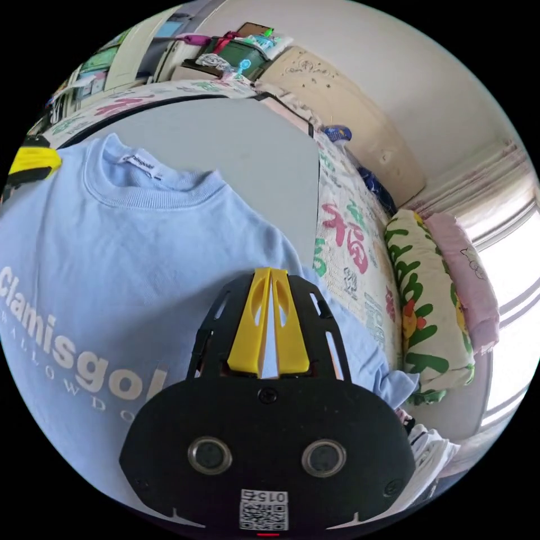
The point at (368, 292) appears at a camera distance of 18 in.
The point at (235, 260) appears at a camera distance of 9 in.
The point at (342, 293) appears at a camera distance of 14 in.
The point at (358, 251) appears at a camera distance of 20 in.
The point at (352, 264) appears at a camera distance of 18 in.
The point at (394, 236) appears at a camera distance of 33 in.
